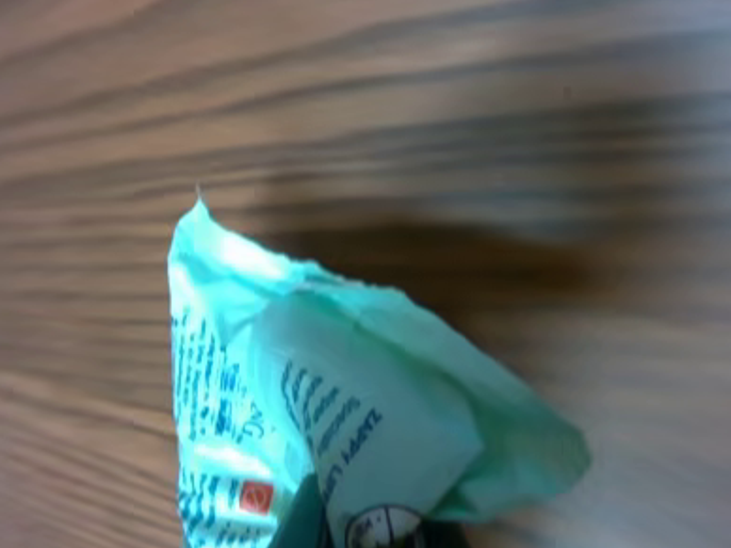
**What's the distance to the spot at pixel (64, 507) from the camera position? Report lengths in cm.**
approximately 18.5 centimeters

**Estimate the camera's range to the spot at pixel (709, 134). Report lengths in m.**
approximately 0.106 meters

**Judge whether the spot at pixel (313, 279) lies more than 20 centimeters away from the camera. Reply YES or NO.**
NO

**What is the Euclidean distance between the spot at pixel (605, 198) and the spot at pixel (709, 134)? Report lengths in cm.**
approximately 2.0 centimeters

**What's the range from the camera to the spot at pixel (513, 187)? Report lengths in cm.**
approximately 11.9 centimeters

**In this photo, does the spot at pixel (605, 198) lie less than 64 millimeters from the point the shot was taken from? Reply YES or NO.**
NO

